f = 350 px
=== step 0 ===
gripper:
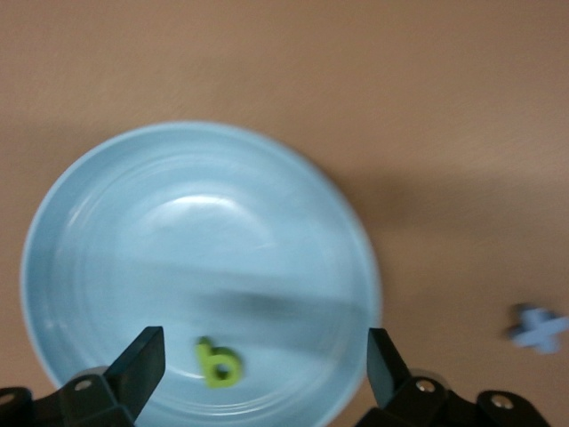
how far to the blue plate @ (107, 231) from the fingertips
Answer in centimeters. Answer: Approx. 11.9 cm.
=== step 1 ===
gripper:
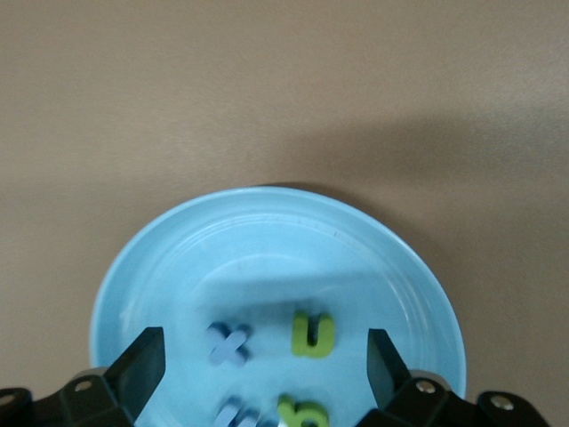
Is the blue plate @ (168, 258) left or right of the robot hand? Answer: Left.
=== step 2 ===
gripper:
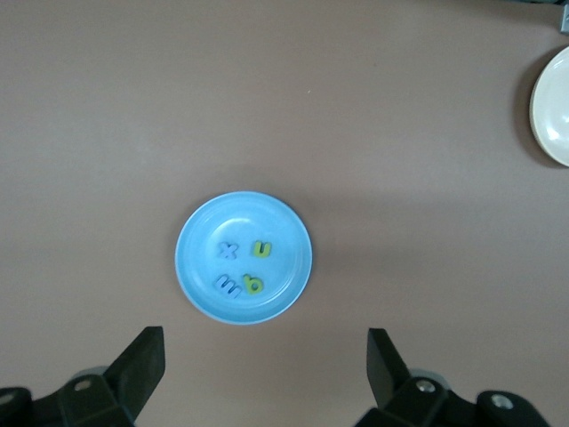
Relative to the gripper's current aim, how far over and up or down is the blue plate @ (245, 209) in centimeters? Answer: Left by 5.3 cm / up by 4.3 cm.
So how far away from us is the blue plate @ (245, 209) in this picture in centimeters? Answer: Approx. 51.8 cm.
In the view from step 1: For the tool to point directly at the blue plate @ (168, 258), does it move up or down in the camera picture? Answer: Up.
